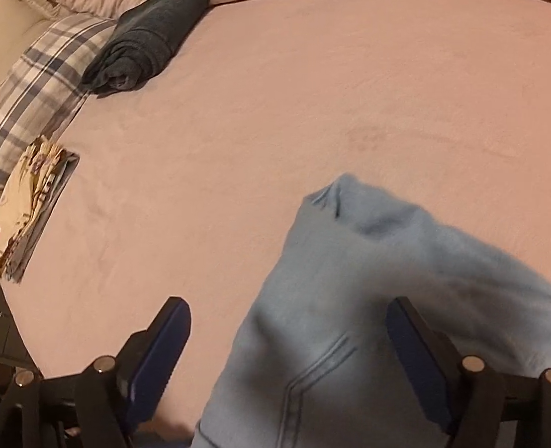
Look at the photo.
From the camera, how far is the surface at 198,381?

I'd say 193 mm.

how far away is the surface at 538,209 from the camera in this shot

Somewhere near 147 mm.

Quick sanity check: the surface at 255,286 more than 400 mm out from the camera? Reply YES or NO.

NO.

Which is closer: the surface at 416,360, the surface at 90,120?

The surface at 416,360, it seems.

For this image, is the surface at 294,17 less than 200 mm away from the camera? Reply YES or NO.

NO.

What's the distance from my viewpoint to the surface at 458,225?

I'd say 168 mm.

